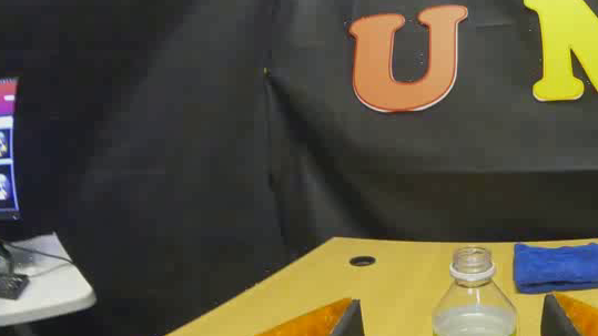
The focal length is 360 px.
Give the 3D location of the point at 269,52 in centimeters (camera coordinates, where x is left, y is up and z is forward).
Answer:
(9.7, 33.0, 88.1)

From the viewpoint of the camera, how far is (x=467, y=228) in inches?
26.95

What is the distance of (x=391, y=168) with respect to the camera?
0.75 m

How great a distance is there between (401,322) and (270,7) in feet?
2.89

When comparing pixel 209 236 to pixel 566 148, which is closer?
pixel 566 148

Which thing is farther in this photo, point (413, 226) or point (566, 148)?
point (413, 226)

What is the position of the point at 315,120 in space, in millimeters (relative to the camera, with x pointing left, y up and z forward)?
(-37, 126, 829)

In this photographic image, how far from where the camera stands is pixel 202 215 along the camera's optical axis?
819 millimetres

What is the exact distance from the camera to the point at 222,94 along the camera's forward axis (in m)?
0.83

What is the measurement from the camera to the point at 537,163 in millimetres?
557

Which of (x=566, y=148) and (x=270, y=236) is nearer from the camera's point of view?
(x=566, y=148)

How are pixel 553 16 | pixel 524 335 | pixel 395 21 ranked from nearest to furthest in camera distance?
pixel 524 335
pixel 553 16
pixel 395 21

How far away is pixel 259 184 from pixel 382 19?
1.780 feet

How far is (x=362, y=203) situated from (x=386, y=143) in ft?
0.61

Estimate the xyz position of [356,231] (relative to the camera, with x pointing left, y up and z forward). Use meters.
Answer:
(-0.139, -0.180, 0.865)

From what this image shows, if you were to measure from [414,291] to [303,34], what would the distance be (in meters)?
0.68

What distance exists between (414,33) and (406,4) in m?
0.08

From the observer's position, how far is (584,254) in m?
0.38

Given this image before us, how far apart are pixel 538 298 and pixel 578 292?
5.8 cm

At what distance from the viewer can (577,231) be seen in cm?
53.9

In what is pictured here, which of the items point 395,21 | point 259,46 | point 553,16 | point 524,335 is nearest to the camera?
point 524,335

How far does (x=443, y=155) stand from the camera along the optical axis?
0.67 m

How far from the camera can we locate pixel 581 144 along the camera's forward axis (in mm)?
496
